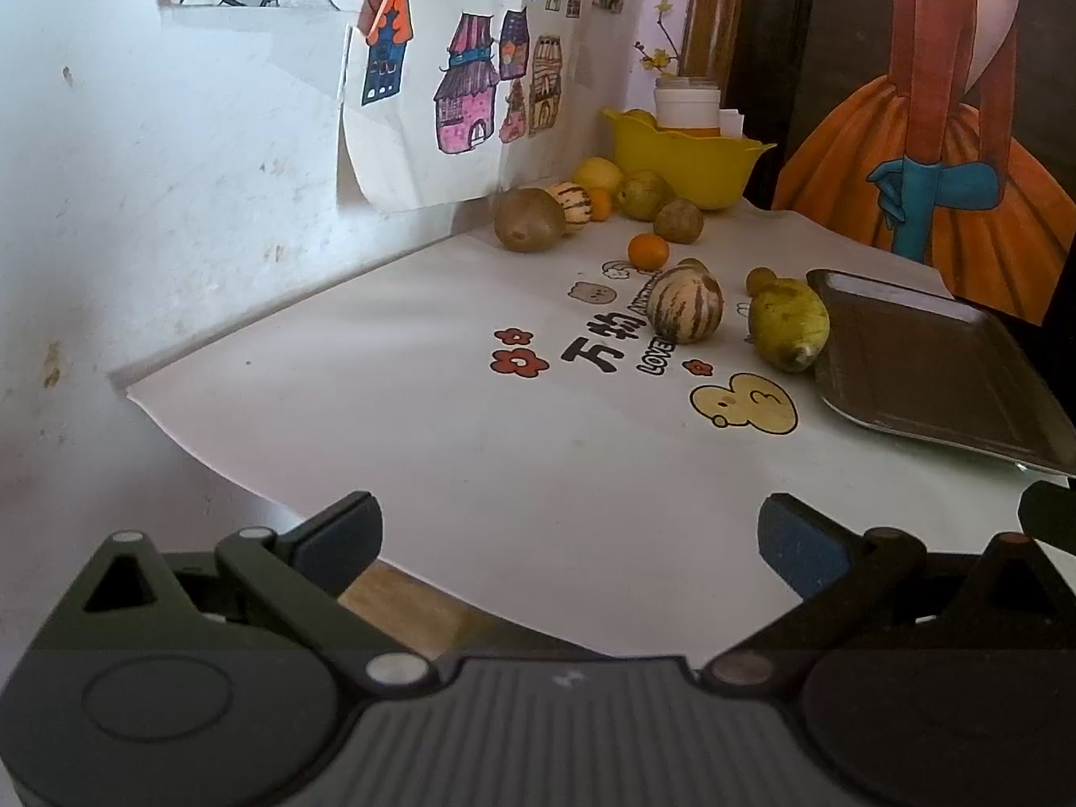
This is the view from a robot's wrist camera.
Q: If each half of the frame held a separate inventory, which half's inventory, right or left, would be missing the metal tray near column 915, row 365?
A: left
Q: To tow the brown-green round fruit near column 526, row 214 over to the yellow fruit near column 787, row 315, which way should the robot drag it, left or right?
A: right
Q: In the camera view, does sliding the yellow fruit near column 787, row 315 away from the brown-green round fruit near column 526, row 214 mean moving it right or left?
A: right
